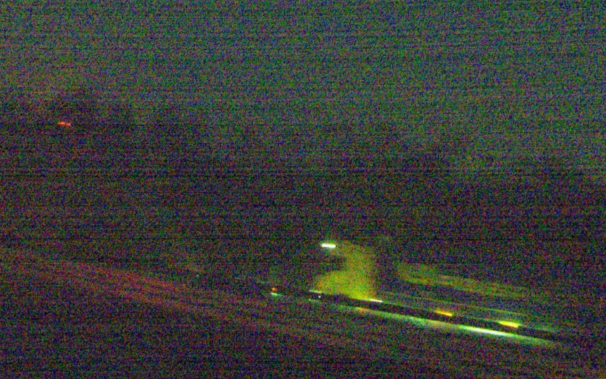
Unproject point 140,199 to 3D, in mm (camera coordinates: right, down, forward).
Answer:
(-12004, 692, 45195)

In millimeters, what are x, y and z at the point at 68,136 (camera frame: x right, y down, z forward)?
(-20652, -4576, 52667)

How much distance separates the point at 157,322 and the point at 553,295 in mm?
26517

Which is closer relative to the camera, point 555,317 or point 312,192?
point 555,317

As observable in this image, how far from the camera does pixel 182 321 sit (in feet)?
26.9

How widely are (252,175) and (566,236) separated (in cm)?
2112

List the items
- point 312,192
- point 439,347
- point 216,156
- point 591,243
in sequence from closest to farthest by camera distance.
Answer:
point 439,347 → point 591,243 → point 216,156 → point 312,192

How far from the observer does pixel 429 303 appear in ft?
100

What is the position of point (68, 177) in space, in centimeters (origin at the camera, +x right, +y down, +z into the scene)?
(-1719, -89, 4382)

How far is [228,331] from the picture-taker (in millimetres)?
8433

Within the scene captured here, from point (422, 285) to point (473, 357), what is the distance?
2555cm

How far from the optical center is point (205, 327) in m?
7.64

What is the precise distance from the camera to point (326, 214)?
51303 millimetres

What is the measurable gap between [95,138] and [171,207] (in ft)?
37.6

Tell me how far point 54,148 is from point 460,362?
166 feet

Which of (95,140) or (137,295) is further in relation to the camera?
(95,140)

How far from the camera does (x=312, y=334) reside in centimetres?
613

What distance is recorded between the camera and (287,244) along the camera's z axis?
4716 centimetres

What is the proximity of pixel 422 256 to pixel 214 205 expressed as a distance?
64.5 ft

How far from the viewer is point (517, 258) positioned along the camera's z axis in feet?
101

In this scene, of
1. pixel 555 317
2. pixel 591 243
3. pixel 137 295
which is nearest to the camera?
pixel 137 295

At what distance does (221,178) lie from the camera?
47.5m

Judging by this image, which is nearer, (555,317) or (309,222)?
(555,317)
